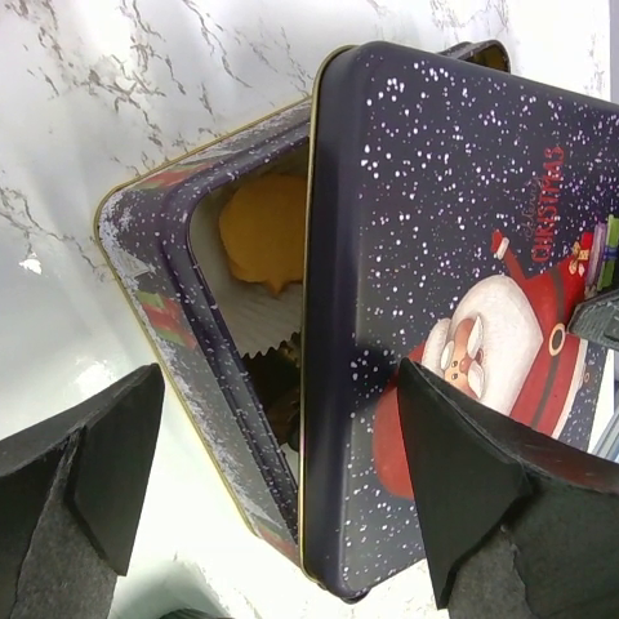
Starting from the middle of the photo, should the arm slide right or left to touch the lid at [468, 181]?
right
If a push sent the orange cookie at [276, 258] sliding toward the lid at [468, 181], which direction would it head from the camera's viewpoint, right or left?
right
